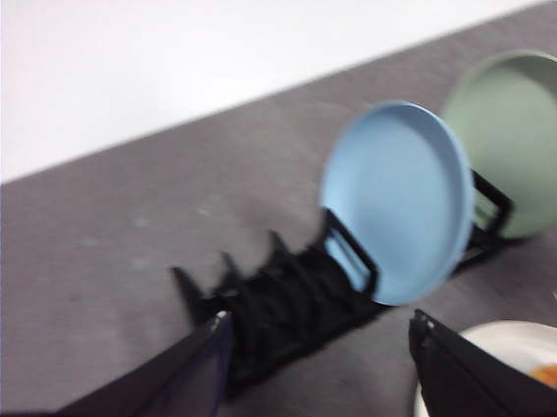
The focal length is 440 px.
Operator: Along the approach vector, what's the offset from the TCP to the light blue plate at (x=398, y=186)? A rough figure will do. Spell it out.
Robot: Thirty-four centimetres
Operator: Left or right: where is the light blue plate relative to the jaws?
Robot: Right
